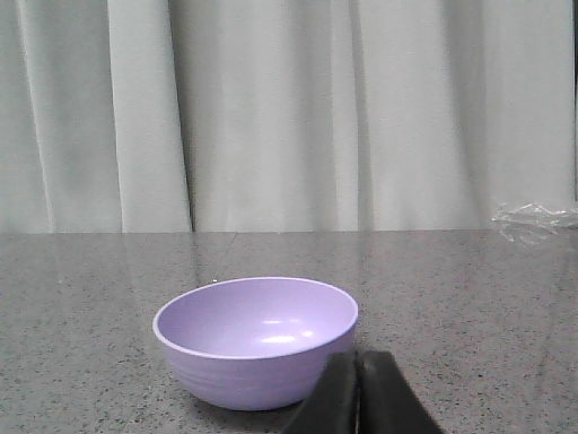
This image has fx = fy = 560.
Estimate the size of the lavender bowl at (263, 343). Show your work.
True size ≈ 11.3 cm
Edges: (161, 343), (351, 343)
Size in the image = 351 - 161 = 190 px
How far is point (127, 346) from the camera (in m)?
0.454
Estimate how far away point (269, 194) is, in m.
0.801
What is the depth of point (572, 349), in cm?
45.4
